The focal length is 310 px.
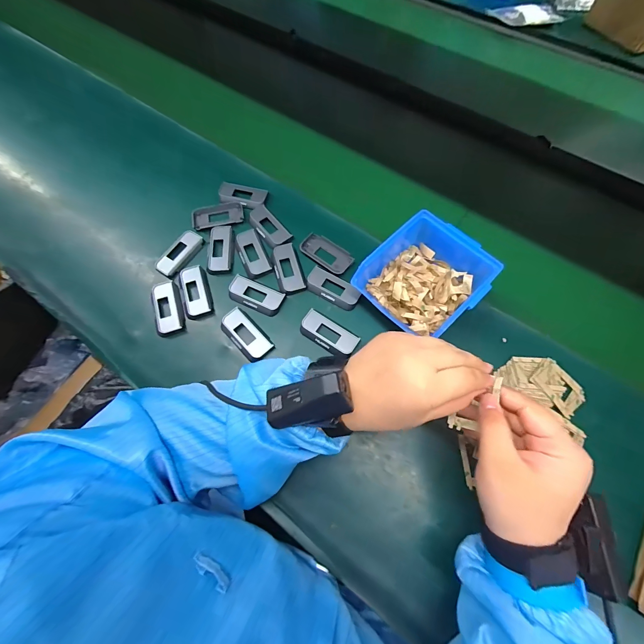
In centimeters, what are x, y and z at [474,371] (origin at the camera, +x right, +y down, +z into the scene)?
(12.6, 4.1, 25.2)

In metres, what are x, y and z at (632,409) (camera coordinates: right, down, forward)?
(0.363, 0.103, 0.358)

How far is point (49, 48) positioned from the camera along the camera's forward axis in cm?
54.6

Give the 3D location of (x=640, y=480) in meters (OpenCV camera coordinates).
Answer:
(0.342, 0.170, 0.328)

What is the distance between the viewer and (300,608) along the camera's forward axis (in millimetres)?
238

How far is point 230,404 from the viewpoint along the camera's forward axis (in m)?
0.280

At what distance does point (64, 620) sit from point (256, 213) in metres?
0.434

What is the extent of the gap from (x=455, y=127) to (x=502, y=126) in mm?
81

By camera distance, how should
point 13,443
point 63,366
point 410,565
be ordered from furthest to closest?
point 63,366
point 410,565
point 13,443

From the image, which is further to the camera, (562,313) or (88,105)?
(88,105)

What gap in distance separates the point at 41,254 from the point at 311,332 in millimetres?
480

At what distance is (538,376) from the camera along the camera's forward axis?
362mm

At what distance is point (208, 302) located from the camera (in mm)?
412

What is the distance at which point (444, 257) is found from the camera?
1.351 feet

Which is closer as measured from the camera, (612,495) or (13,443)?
(13,443)

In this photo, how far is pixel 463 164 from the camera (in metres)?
0.613

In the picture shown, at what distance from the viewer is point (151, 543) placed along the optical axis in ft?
0.664

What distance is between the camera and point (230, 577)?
22.9cm

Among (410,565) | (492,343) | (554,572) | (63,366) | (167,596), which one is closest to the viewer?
(167,596)

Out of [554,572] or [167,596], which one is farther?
[554,572]

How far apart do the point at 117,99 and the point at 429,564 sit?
2.971 ft

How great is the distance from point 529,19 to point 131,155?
2.979 feet

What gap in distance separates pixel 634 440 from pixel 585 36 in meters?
0.800
